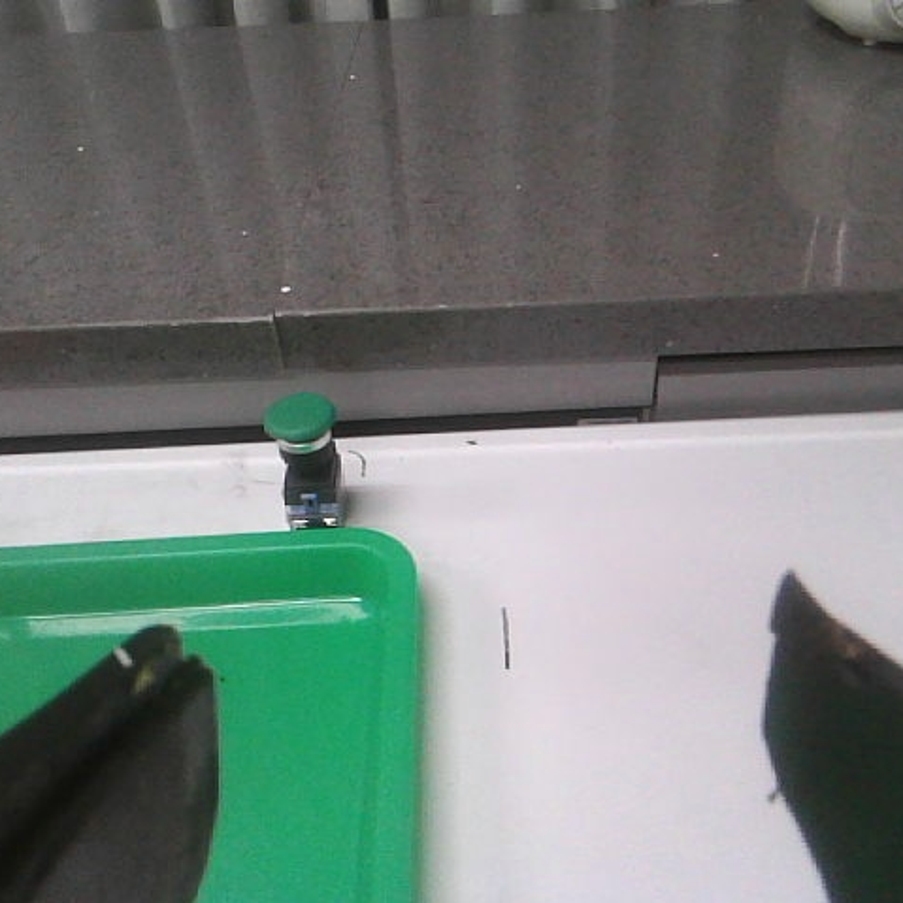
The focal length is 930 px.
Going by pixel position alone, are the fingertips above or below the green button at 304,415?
below
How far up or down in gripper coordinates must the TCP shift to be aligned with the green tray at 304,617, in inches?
down by 7.3 inches
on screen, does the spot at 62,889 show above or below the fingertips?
below
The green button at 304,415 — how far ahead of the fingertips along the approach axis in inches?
14.3 inches
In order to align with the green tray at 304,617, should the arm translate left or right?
left
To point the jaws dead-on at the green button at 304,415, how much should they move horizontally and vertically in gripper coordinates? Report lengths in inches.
left by 3.5 inches; down by 3.7 inches
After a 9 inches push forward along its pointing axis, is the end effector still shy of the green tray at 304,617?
yes
